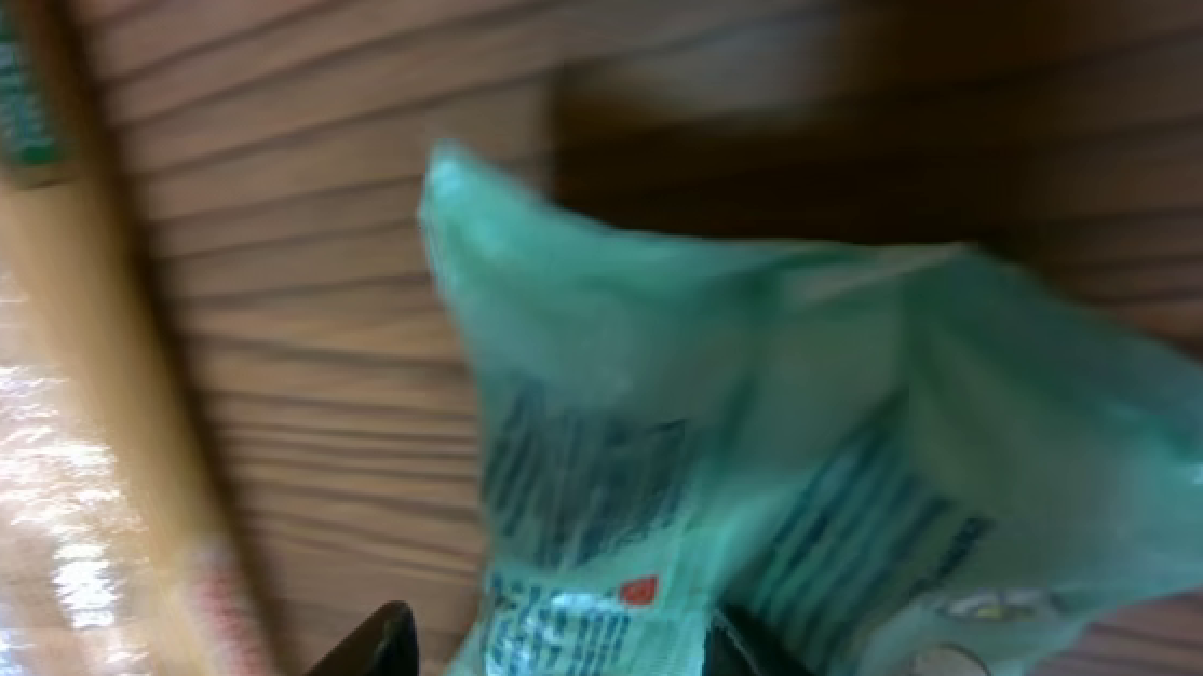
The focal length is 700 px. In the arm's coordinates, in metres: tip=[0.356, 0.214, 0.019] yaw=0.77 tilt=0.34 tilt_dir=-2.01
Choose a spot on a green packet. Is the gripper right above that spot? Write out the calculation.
Green packet: at (830, 435)
Where the gripper would land: (575, 594)
Error right in the picture ≈ 0.029 m
Error up in the picture ≈ 0.030 m
Picture right, in the arm's axes = (cos(yaw), sin(yaw)) = (cos(0.77), sin(0.77)) = (0.718, 0.696)
Picture up, in the arm's axes = (-sin(yaw), cos(yaw)) = (-0.696, 0.718)
Move = error right × picture right + error up × picture up = 0.029 × (0.718, 0.696) + 0.030 × (-0.696, 0.718) = (0.000, 0.042) m
Goal = tip + move = (0.356, 0.214) + (0.000, 0.042) = (0.356, 0.256) m
Distance to move = √(0.000² + 0.042²) = 0.042 m
Lined up (within 0.02 m)? 0.042 ≥ 0.02, so no
